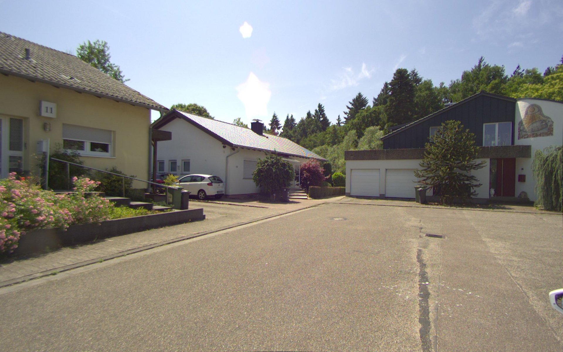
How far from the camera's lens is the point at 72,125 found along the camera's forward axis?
9.69m

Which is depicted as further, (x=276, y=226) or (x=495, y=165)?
(x=495, y=165)

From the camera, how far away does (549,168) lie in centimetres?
1478

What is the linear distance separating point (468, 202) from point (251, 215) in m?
14.1

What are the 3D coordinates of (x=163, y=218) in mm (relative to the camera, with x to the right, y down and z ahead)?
(-3560, 1158, 8530)

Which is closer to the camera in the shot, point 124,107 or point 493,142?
point 124,107

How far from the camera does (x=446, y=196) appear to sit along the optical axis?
18911 millimetres

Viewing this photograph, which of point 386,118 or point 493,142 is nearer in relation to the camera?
point 493,142

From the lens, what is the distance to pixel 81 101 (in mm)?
9774

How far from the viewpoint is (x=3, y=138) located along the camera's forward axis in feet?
27.3

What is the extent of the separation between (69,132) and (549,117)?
2440cm

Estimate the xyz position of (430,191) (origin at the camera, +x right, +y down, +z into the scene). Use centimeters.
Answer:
(1041, 91, 2051)

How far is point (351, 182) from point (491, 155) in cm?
954

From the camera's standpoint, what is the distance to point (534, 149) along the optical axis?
1585 cm

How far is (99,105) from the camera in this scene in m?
10.3

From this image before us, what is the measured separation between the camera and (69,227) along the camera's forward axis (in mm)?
6126

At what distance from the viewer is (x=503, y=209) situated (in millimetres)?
14091

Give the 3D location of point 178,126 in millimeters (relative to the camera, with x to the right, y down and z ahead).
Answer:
(-8198, -3846, 22580)

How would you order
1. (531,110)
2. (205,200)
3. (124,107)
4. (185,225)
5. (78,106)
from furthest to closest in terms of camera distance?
(531,110) > (205,200) > (124,107) > (78,106) > (185,225)

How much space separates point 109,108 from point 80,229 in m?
5.84

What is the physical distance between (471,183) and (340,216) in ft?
39.2

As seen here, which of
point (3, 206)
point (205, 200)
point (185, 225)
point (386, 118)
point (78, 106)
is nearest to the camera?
point (3, 206)

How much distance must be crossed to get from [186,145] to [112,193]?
12971mm
